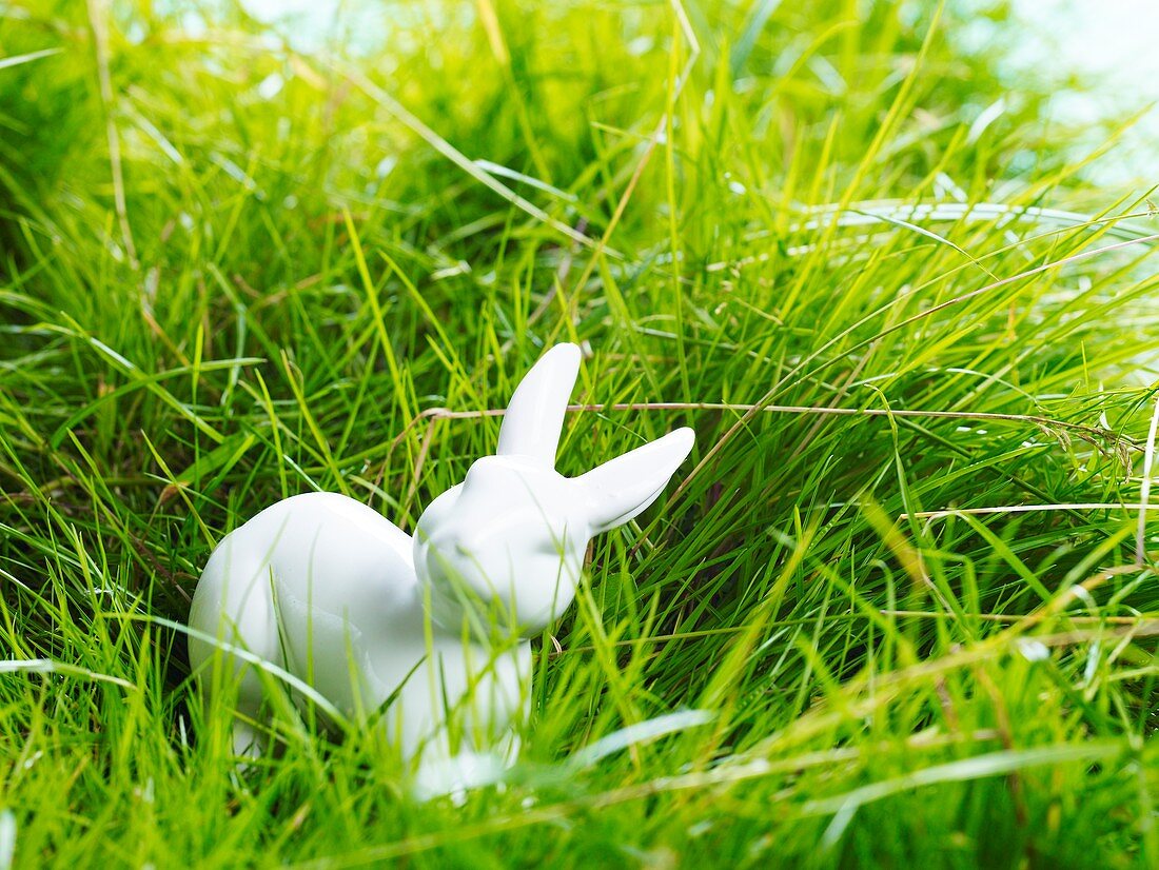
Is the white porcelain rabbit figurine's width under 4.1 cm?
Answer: No.
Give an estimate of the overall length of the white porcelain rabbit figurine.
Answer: ~11.0 cm.
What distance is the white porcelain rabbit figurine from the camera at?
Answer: ~33.3 cm.
